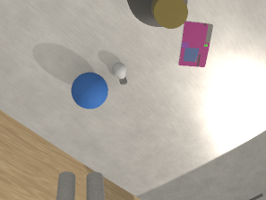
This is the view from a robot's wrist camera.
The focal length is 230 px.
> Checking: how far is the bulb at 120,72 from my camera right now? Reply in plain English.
In this image, the depth of the bulb at 120,72 is roughly 40.6 cm.
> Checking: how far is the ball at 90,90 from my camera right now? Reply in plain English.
In this image, the depth of the ball at 90,90 is roughly 38.2 cm.
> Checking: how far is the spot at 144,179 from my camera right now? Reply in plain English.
In this image, the depth of the spot at 144,179 is roughly 64.5 cm.
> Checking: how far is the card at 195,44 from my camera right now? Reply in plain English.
In this image, the depth of the card at 195,44 is roughly 40.9 cm.
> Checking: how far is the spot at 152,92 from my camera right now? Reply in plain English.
In this image, the depth of the spot at 152,92 is roughly 46.8 cm.
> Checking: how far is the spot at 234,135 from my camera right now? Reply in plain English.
In this image, the depth of the spot at 234,135 is roughly 55.4 cm.
